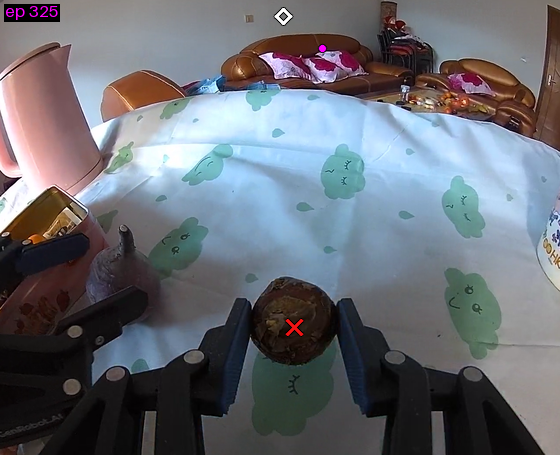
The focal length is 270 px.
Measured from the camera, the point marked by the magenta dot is 2.484m away.
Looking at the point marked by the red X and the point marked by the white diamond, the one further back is the point marked by the white diamond.
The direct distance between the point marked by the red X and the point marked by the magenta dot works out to 3.163m.
